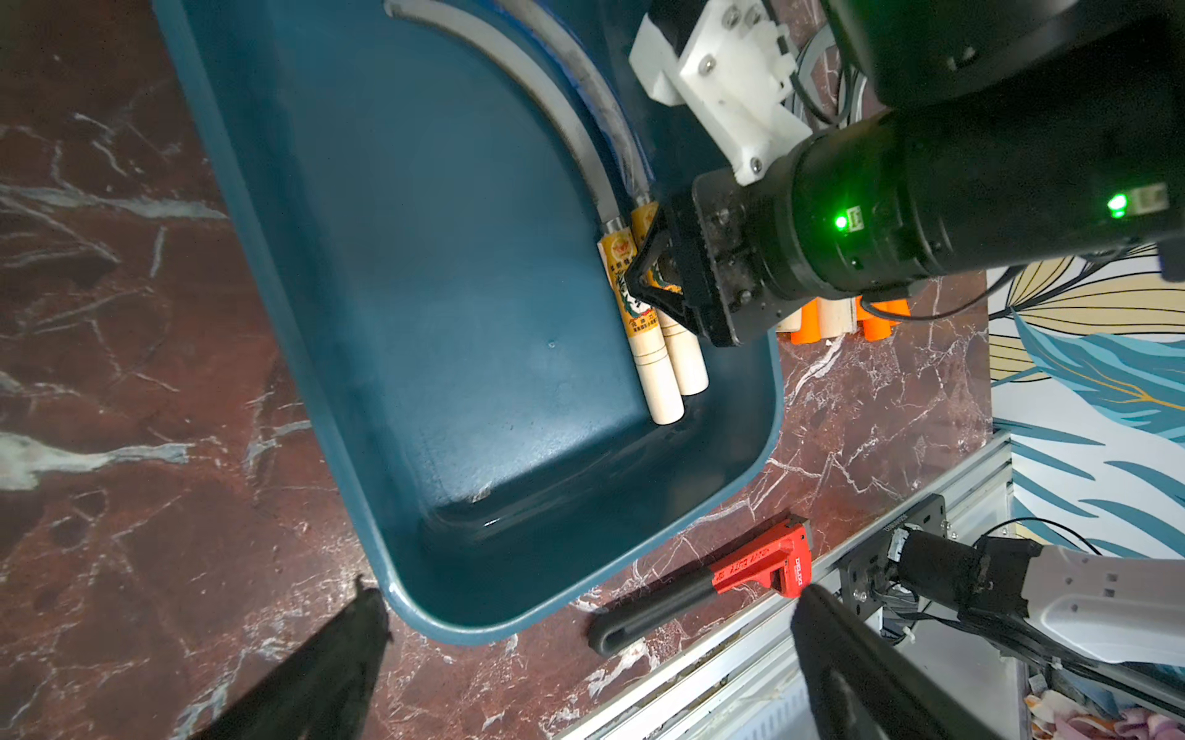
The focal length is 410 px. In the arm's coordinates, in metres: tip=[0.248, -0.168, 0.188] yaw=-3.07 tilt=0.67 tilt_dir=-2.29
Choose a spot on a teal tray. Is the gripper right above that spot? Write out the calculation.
Teal tray: at (417, 289)
Going straight down, the gripper lands at: (449, 457)
Offset right in the picture ≈ -0.017 m
Offset up in the picture ≈ 0.088 m
Picture right, in the arm's axes = (cos(yaw), sin(yaw)) = (cos(-3.07), sin(-3.07)) = (-0.997, -0.072)
Picture up, in the arm's axes = (-sin(yaw), cos(yaw)) = (0.072, -0.997)
Move = offset right × picture right + offset up × picture up = -0.017 × (-0.997, -0.072) + 0.088 × (0.072, -0.997) = (0.023, -0.087) m
New position = tip + move = (0.248, -0.168) + (0.023, -0.087) = (0.271, -0.255) m
Length of the move = √(0.023² + (-0.087)²) = 0.090 m
Lined up (within 0.02 m)? 0.090 ≥ 0.02, so no
